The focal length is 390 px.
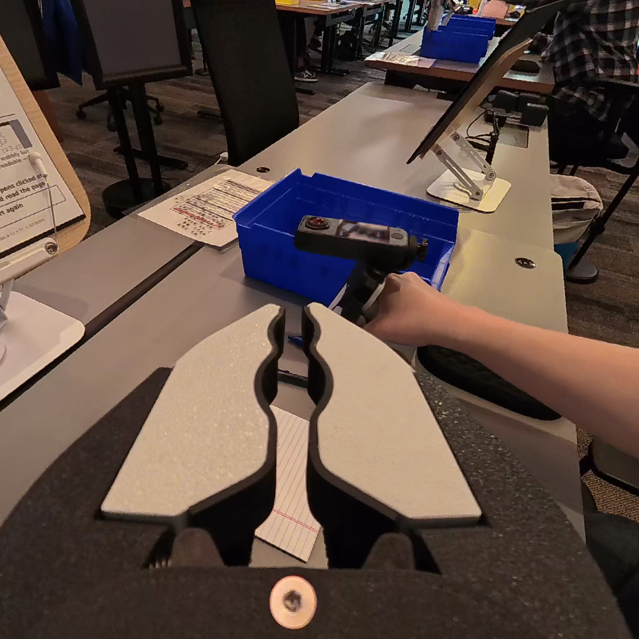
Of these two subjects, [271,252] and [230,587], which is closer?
[230,587]

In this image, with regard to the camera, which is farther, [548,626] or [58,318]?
[58,318]

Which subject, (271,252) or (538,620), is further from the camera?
(271,252)

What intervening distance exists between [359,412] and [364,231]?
325mm

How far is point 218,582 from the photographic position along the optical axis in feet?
0.16

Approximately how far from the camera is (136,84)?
891 mm

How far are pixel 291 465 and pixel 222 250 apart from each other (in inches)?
15.78

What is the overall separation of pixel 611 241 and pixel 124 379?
272.8 centimetres

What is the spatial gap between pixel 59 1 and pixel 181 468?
3.50 m

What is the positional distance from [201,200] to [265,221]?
0.733ft

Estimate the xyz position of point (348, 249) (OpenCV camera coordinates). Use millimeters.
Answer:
(27, -68, 385)

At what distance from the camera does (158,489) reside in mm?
64

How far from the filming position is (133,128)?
300.2cm

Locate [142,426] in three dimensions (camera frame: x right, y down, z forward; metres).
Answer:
(-0.036, 0.022, 0.076)

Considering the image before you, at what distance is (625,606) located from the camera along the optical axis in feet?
1.43

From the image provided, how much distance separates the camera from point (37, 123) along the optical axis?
374mm

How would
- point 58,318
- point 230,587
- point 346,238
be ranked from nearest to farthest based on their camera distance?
1. point 230,587
2. point 346,238
3. point 58,318

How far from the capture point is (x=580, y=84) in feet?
5.77

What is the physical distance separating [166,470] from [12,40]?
118.3 cm

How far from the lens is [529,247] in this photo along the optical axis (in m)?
0.76

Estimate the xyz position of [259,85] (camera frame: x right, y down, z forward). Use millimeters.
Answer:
(-207, -781, 1309)

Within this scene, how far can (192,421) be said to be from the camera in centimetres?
7.8

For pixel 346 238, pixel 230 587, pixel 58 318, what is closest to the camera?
pixel 230 587
